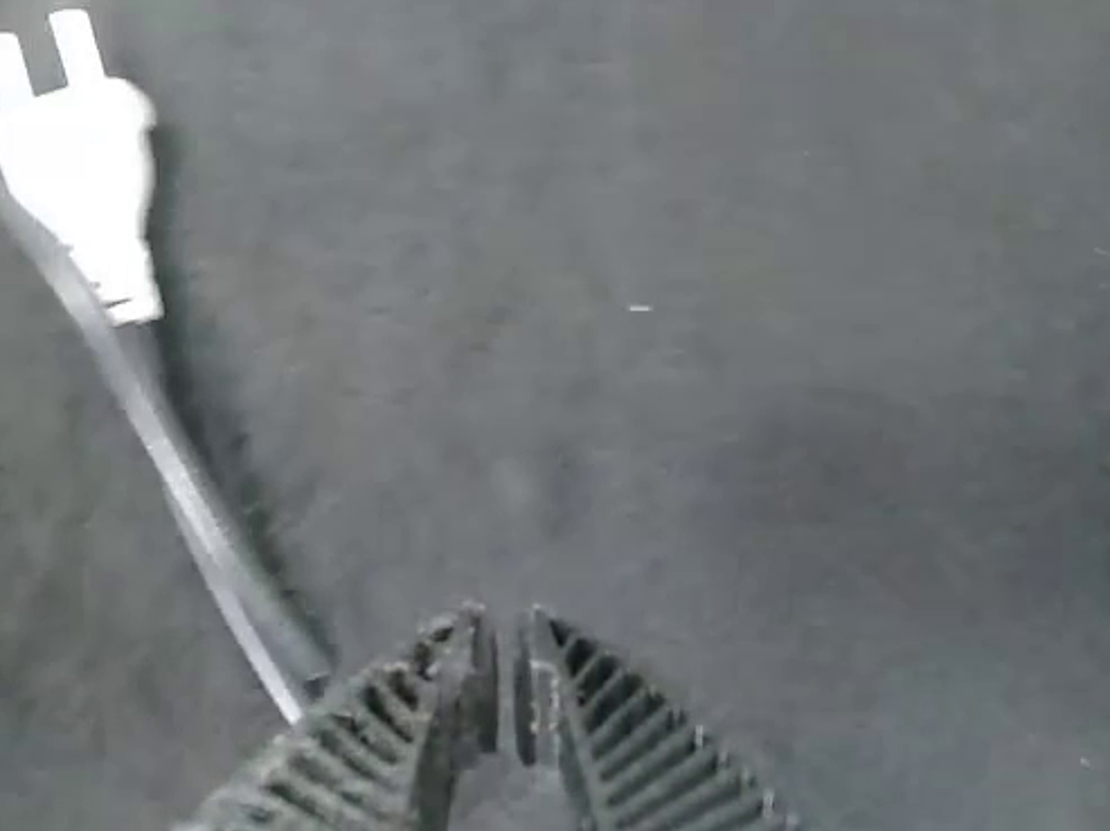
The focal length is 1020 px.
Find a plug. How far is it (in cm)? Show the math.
Position in the image: (70, 145)
Edge pixels: (27, 208), (155, 116)
Span in pixels = √((155 − 27)² + (208 − 116)²) = 158 px
Actual span ≈ 2.7 cm
Distance = focal length × actual span ÷ span in pixels = 1020 × 2.7 ÷ 158 = 17.4 cm
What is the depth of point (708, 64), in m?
0.171
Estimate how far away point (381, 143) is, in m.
0.175
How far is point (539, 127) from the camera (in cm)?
17.3
